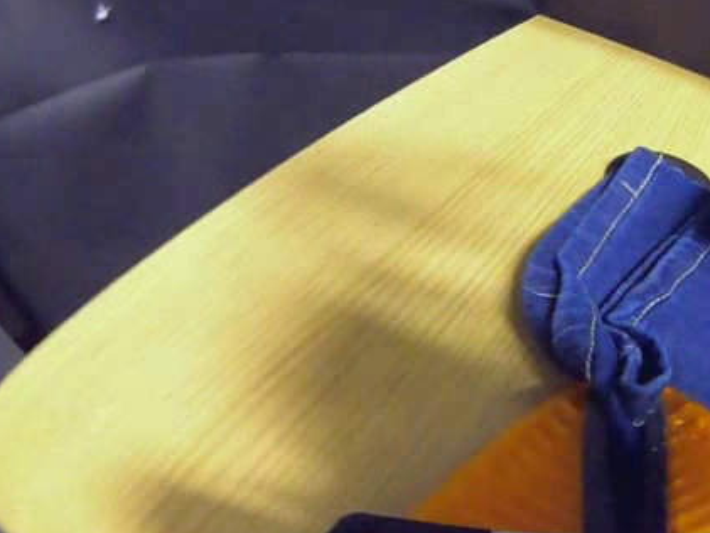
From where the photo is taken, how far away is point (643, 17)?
25.8cm

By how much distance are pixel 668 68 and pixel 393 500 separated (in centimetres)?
31.9

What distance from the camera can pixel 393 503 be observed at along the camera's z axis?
0.162 metres

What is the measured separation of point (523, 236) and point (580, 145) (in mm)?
79

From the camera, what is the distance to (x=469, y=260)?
0.213 metres

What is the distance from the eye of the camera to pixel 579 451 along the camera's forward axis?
0.104 m

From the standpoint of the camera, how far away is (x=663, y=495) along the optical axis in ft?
0.273

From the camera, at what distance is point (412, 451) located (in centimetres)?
17.1

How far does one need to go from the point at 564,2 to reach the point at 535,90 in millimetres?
79

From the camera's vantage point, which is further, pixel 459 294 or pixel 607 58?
pixel 607 58

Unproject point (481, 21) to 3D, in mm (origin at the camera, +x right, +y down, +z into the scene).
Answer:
(79, -196, 341)

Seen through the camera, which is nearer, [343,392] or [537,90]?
[343,392]

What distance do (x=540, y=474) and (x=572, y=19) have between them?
32.1 centimetres

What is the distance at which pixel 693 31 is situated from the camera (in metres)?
0.242

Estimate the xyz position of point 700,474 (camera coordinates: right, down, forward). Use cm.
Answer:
(6.1, 5.2, 8.6)

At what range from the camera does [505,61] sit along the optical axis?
0.995 ft

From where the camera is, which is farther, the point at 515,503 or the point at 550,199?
the point at 550,199
